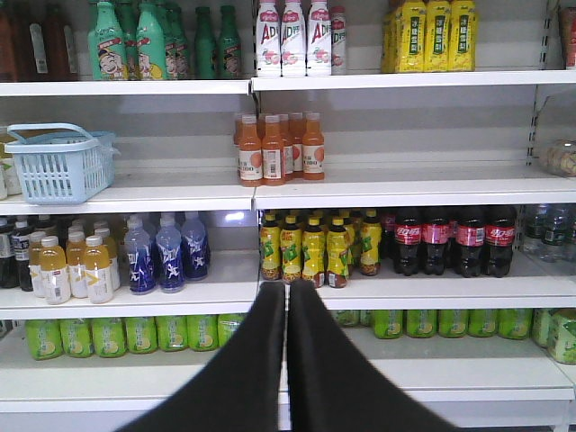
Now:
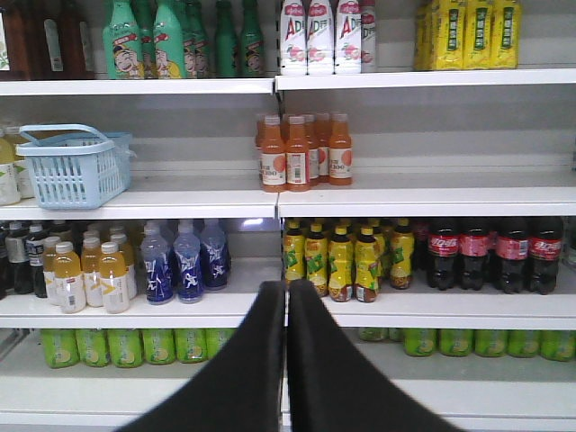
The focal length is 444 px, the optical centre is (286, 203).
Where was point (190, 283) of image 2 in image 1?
[171, 273]
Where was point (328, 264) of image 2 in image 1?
[302, 253]
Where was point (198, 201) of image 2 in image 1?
[180, 195]
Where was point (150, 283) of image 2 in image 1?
[133, 274]
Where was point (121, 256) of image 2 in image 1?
[105, 249]
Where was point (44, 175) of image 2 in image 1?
[31, 172]
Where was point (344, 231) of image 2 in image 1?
[317, 222]
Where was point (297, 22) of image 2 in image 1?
[272, 28]
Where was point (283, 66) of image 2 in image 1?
[259, 68]
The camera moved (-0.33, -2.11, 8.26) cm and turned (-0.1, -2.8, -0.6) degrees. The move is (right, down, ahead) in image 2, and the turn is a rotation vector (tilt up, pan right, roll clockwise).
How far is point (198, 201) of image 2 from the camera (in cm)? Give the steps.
Same point in image 1: (180, 195)
Lens distortion: small
With the camera's turn undone = (180, 195) rotated by (0.1, 2.8, 0.6) degrees = (203, 193)
Shift in y = 193 − 201 = -8 px, too small to triangulate
Depth by eye ≈ 111.8 cm
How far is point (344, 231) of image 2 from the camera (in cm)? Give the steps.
Same point in image 1: (317, 222)
Lens distortion: small
With the camera's turn undone = (317, 222) rotated by (0.1, 2.8, 0.6) degrees = (339, 222)
Shift in y = 222 − 231 = -9 px, too small to triangulate
Depth by eye ≈ 116.2 cm
